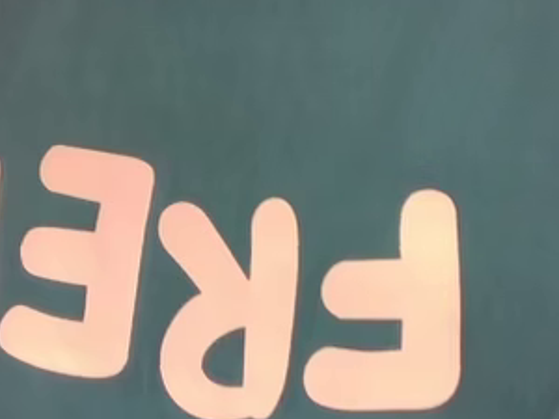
Checking: how far is the surface at <161, 343> from my camera right now, in centimetres?

26.8

Please estimate how far the surface at <60, 356> lies from the surface at <71, 189>. [centimetres]

4.2

Let me know the depth of the surface at <133, 116>. [centimetres]

28.0

From where this photo was taken, how far away is the surface at <530, 125>, in centimetres?

24.8

